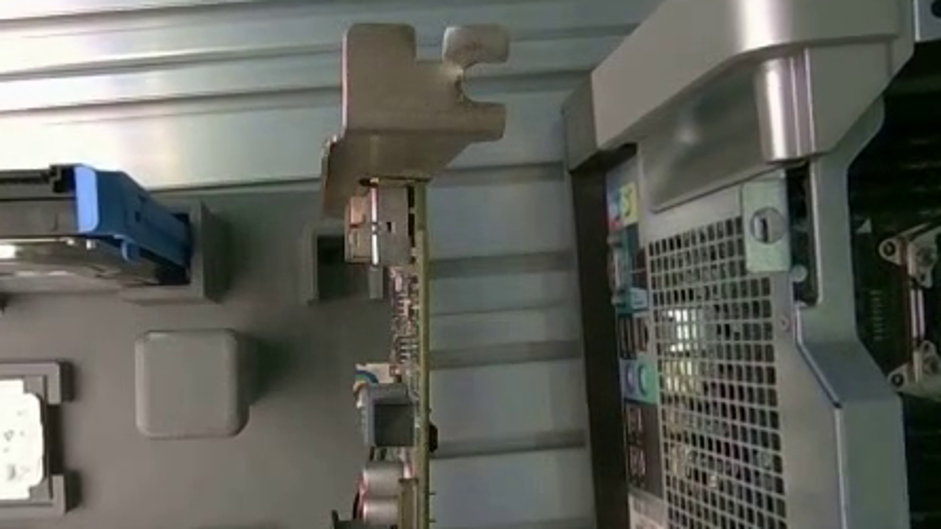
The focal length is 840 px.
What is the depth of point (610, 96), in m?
0.298
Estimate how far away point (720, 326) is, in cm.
26.1
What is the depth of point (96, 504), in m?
0.360
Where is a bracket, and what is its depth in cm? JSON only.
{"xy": [404, 106], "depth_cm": 12.8}
